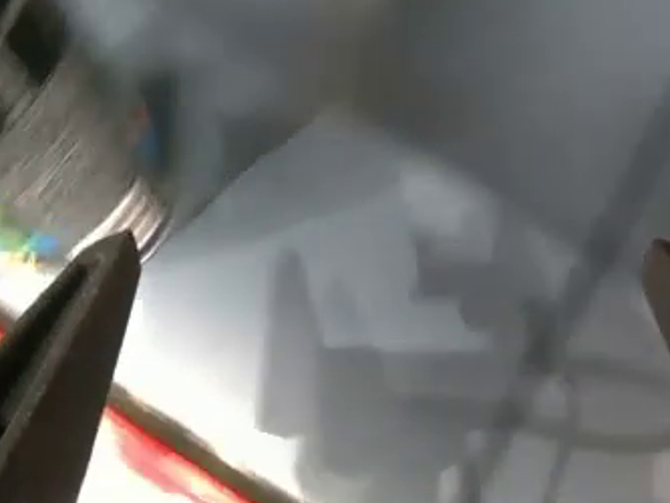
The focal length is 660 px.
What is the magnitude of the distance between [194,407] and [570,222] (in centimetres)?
14.4

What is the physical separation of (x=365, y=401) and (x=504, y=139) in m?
0.107

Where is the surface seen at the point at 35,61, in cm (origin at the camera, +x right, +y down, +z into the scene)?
(-6.0, -3.8, 13.6)

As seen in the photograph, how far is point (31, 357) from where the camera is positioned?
89 mm

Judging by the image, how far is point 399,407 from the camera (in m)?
0.213

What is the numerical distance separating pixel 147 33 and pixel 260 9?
1.73 inches

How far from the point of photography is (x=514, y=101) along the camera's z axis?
246mm

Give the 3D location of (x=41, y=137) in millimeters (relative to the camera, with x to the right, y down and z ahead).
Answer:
(-65, -25, 148)

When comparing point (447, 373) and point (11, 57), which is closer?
point (11, 57)

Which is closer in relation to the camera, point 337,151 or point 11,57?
point 11,57

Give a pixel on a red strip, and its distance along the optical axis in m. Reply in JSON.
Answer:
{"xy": [172, 457], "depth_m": 0.217}

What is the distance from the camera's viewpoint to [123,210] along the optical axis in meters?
0.196

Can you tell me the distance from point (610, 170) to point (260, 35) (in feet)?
0.459

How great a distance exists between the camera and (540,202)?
0.763 ft

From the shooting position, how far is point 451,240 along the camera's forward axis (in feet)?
0.748

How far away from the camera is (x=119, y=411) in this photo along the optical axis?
0.728ft

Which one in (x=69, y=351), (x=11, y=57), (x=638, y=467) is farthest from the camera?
(x=638, y=467)

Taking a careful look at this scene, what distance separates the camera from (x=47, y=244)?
0.176 metres
